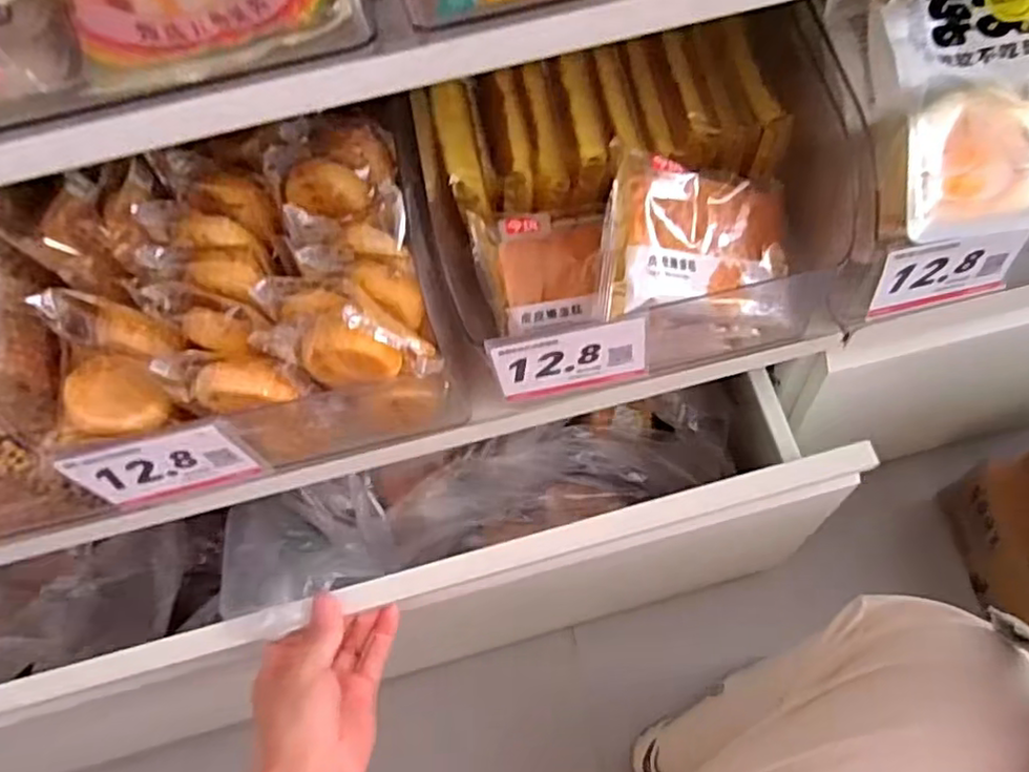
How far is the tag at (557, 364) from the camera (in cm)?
43.9
